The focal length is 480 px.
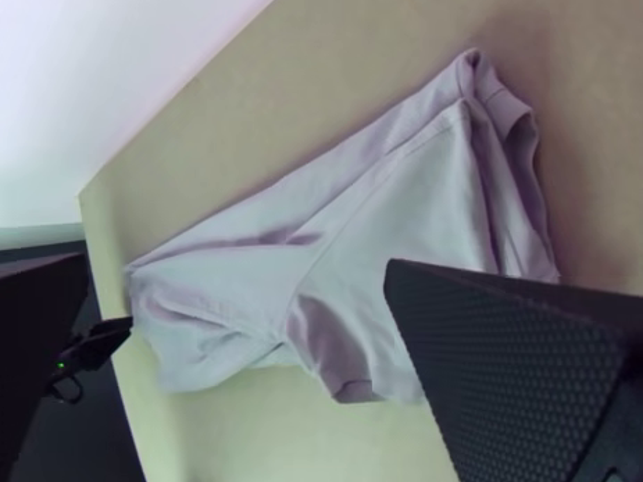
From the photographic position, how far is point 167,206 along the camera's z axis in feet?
1.94

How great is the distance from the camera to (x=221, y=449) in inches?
23.63

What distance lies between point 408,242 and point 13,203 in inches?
37.60

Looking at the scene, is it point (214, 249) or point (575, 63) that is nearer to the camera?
point (575, 63)

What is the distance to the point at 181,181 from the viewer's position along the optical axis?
1.805ft

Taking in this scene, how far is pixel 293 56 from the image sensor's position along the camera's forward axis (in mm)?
365

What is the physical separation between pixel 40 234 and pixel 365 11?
1584 millimetres

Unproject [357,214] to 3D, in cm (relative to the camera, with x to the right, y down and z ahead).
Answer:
(2.3, -1.7, 30.6)

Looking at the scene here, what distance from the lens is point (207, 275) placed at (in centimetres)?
47.4

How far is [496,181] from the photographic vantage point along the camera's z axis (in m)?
0.24

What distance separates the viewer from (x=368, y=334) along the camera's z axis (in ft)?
1.11

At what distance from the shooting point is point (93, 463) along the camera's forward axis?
1.58 meters

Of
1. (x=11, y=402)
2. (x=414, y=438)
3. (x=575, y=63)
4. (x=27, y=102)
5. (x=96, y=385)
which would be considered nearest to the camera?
(x=11, y=402)

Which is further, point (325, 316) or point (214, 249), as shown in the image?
point (214, 249)

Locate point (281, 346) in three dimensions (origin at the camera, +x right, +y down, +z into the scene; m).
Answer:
(-0.034, 0.097, 0.428)

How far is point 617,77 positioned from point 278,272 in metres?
0.29

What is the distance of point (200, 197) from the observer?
1.703ft

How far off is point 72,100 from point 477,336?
1.889ft

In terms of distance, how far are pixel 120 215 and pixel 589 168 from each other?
701 millimetres

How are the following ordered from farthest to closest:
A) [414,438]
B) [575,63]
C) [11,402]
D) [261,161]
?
[261,161] → [414,438] → [575,63] → [11,402]

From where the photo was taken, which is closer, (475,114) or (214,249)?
(475,114)

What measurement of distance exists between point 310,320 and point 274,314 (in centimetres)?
6.1

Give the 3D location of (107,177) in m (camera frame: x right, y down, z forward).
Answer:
(-0.367, -0.103, 0.760)
